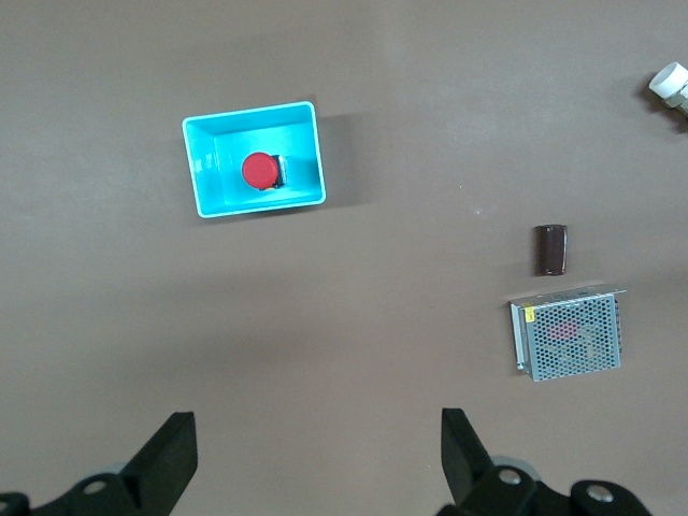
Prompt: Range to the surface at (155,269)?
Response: about 54.3 cm

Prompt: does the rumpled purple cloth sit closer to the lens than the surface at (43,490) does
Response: rumpled purple cloth not found

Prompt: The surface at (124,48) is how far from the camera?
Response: about 49.7 cm

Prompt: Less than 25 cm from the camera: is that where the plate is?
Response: not in frame

